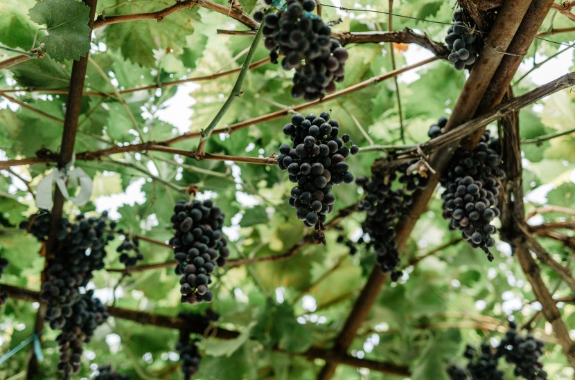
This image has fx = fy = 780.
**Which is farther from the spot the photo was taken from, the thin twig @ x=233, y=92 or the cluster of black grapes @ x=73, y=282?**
The cluster of black grapes

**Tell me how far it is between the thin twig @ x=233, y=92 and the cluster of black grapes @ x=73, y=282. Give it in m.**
0.463 m

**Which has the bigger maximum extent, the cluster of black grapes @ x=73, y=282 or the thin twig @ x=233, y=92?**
The cluster of black grapes

